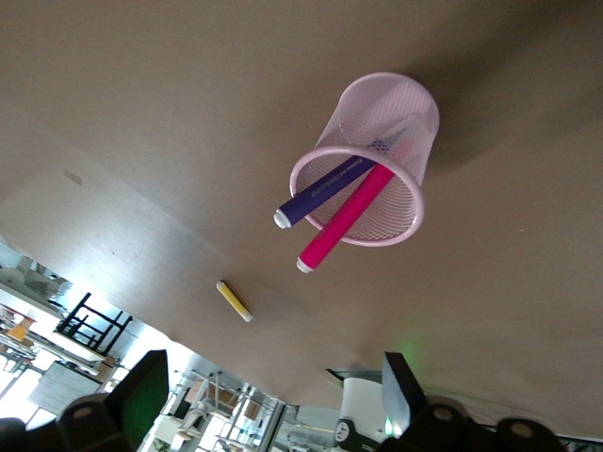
Q1. Which is farther away in this picture, the surface at (x=550, y=23) or the surface at (x=417, y=309)?
A1. surface at (x=417, y=309)

Q2. is the holder at (x=397, y=114) behind the surface at (x=47, y=145) depth-wise
Yes or no?
A2. no

Q3. Depth estimate for the surface at (x=443, y=266), please. I need it in inches. Just the number.
A3. 16.2

Q4. Can you estimate how far the holder at (x=397, y=114) is from the surface at (x=47, y=145), in inches? Just the number.
A4. 20.8

Q5. For my depth test, please say which of the surface at (x=28, y=28) and the surface at (x=347, y=91) is the farther object.
A5. surface at (x=28, y=28)

Q6. what is distance of the surface at (x=442, y=78) to the camera
I need it in inches. Just the number.
A6. 10.0

